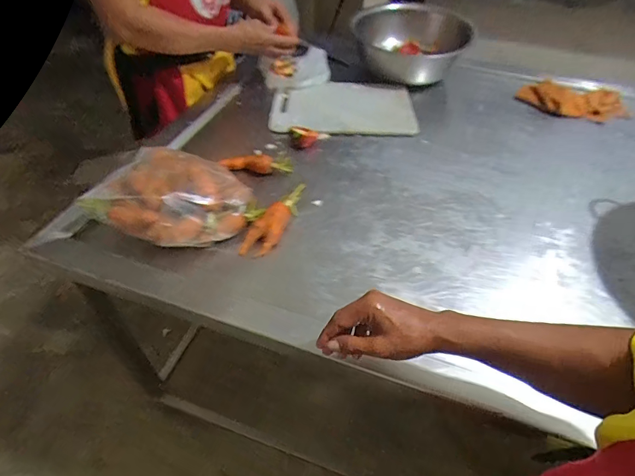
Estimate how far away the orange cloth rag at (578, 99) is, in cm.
98.8
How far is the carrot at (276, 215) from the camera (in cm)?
66.7
